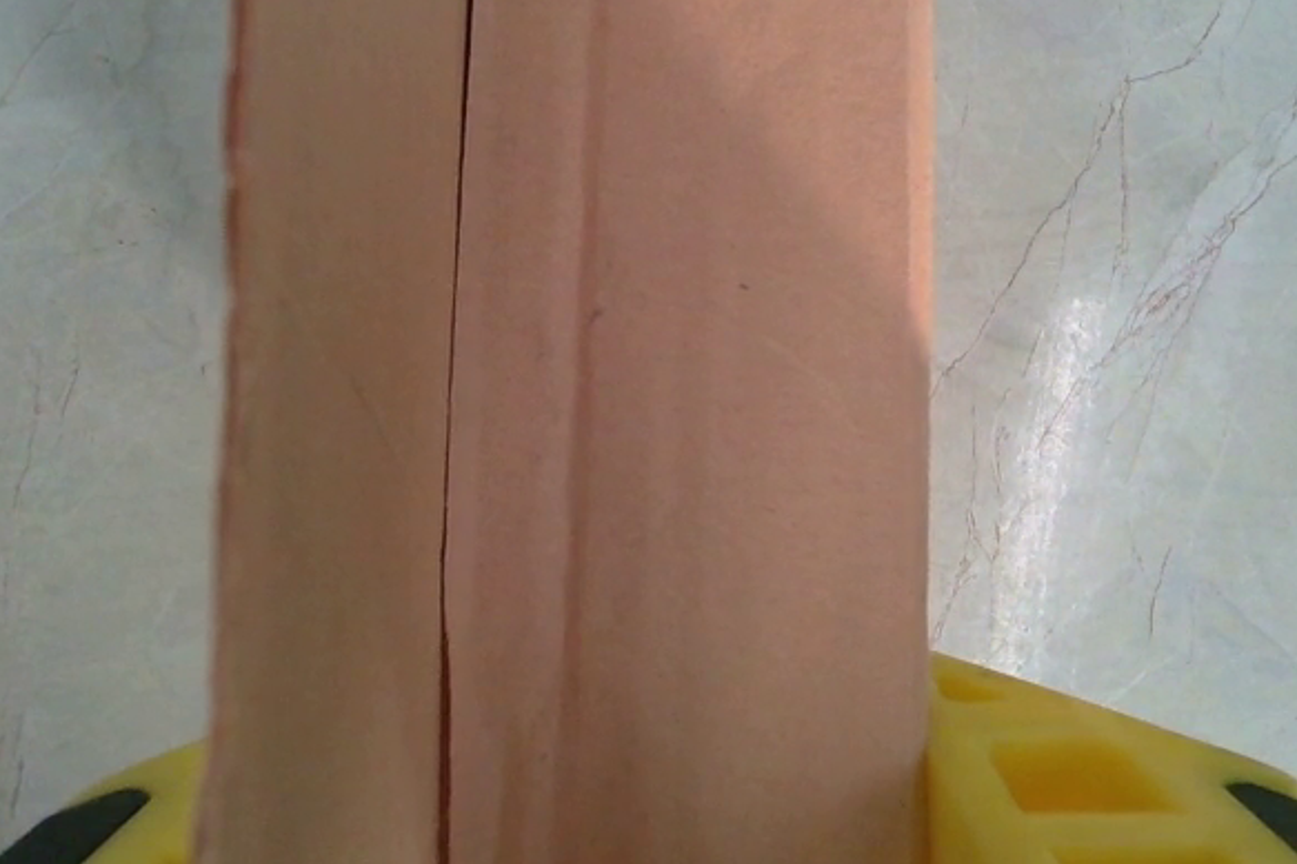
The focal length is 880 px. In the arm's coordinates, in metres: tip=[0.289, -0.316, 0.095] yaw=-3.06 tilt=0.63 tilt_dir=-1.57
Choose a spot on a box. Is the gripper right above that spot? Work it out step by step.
Box: at (578, 367)
Where the gripper would land: (683, 699)
Gap right in the image ≈ -0.010 m
Gap up in the image ≈ 0.031 m
Image right, in the arm's axes = (cos(yaw), sin(yaw)) = (cos(-3.06), sin(-3.06)) = (-0.997, -0.082)
Image up, in the arm's axes = (-sin(yaw), cos(yaw)) = (0.082, -0.997)
Move = gap right * image right + gap up * image up = -0.010 * (-0.997, -0.082) + 0.031 * (0.082, -0.997) = (0.013, -0.030) m
Goal = tip + move = (0.289, -0.316) + (0.013, -0.030) = (0.302, -0.346) m
Length of the move = sqrt(0.013^2 + (-0.030)^2) = 0.033 m
Lined up (within 0.02 m)? 0.033 >= 0.02, so no
